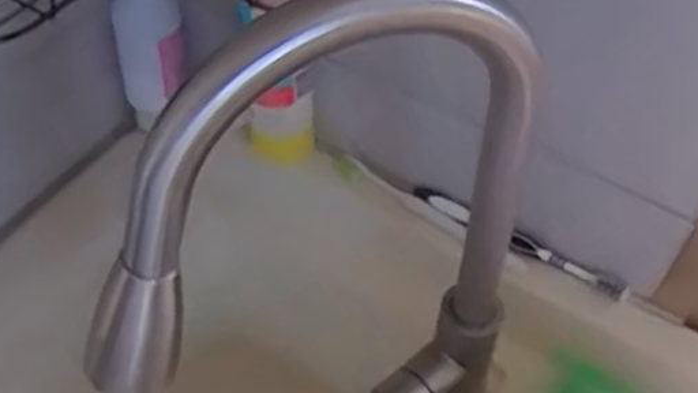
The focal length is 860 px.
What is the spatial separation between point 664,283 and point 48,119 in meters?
0.535

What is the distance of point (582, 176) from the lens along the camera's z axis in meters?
0.686

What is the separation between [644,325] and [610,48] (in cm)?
22.1

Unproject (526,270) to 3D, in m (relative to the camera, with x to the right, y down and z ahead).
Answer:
(0.143, 0.060, 0.714)

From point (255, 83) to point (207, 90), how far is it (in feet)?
0.068

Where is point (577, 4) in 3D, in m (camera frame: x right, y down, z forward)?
(0.163, -0.137, 0.628)

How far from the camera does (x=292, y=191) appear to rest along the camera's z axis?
2.538 feet

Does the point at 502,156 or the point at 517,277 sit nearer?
the point at 502,156

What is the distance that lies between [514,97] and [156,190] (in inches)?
7.51

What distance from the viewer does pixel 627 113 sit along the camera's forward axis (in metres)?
0.663

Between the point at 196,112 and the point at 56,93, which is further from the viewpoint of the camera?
the point at 56,93

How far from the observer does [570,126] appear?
67.8 centimetres

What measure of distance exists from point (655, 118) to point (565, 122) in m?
0.063

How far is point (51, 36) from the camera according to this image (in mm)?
720

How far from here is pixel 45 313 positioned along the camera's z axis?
27.45 inches

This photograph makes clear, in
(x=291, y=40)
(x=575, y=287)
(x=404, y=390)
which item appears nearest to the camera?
(x=291, y=40)

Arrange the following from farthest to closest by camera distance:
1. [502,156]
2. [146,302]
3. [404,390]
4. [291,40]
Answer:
[404,390] > [502,156] > [146,302] > [291,40]

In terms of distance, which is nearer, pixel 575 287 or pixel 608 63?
pixel 608 63

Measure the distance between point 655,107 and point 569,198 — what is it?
0.309 ft

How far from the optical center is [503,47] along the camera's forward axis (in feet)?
1.371

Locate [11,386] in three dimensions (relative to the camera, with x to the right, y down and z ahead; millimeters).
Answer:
(-274, 155, 687)

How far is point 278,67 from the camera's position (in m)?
0.365

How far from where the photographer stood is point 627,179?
2.219 ft
